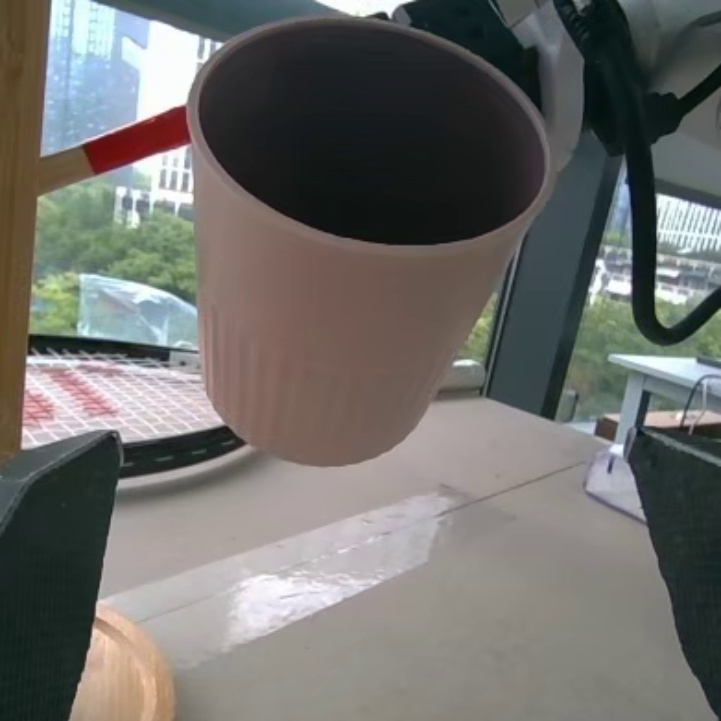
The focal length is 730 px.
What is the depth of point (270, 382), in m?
0.172
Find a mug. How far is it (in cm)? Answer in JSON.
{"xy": [356, 244], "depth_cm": 12.6}
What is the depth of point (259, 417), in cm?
18.7
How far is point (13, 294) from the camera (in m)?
0.181
